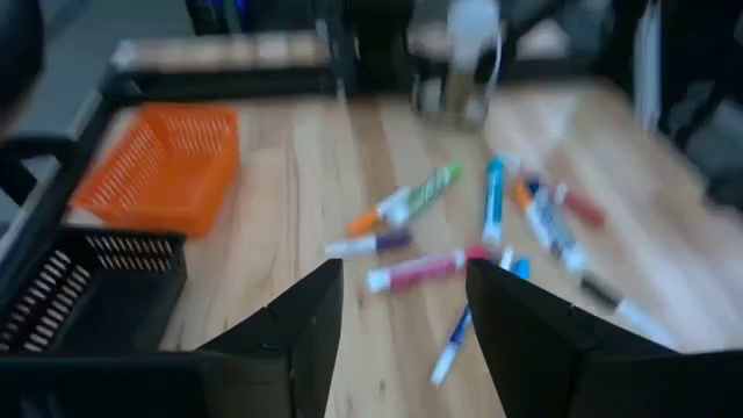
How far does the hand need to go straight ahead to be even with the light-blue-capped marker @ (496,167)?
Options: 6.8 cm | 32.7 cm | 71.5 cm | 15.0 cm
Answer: 32.7 cm
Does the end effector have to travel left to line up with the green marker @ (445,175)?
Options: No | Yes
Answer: No
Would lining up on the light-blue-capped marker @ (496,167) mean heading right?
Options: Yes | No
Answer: Yes
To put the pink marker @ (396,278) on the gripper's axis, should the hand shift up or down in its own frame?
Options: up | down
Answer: down
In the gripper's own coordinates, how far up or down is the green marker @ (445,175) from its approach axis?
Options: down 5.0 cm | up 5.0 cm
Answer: down 5.0 cm
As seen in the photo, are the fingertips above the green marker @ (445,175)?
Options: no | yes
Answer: no
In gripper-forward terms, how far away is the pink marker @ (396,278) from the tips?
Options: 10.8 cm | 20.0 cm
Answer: 20.0 cm
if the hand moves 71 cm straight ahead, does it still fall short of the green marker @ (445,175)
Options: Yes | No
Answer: No
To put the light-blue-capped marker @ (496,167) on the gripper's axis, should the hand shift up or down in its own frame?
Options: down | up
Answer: down
